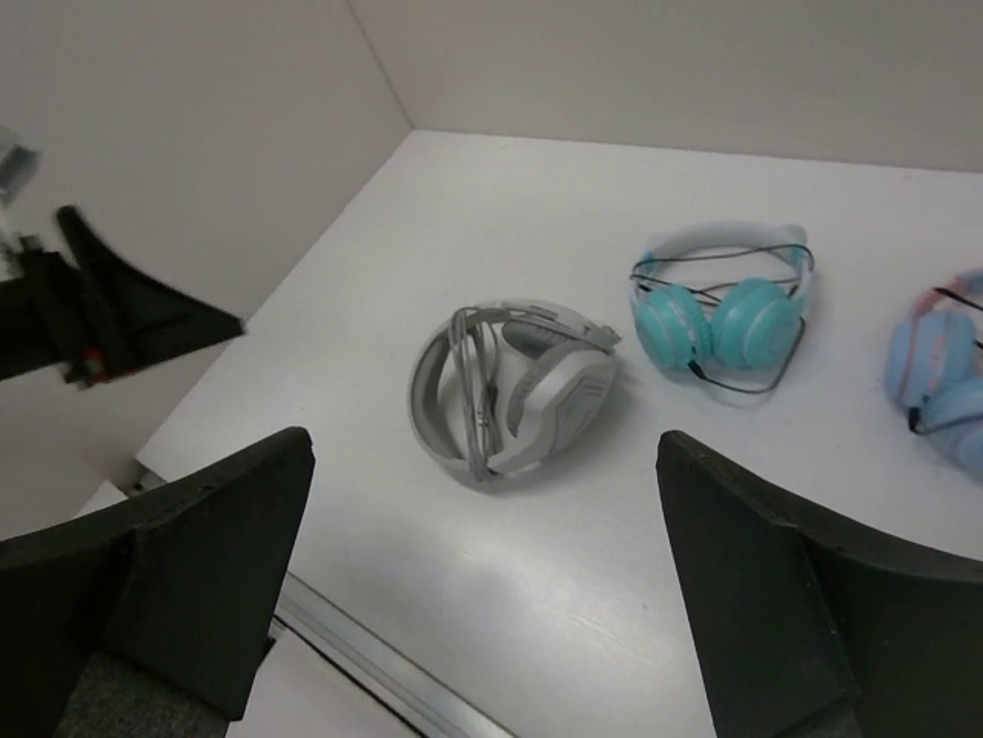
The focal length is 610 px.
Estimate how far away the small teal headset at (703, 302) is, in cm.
58.9
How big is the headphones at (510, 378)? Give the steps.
Real span ~ 18.8 cm
Edge pixels: (467, 474), (546, 302)
Apparent span = sqrt((546 - 467)**2 + (474 - 302)**2) = 189 px
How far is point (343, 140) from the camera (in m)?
0.962
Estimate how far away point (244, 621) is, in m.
0.113
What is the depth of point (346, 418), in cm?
72.9
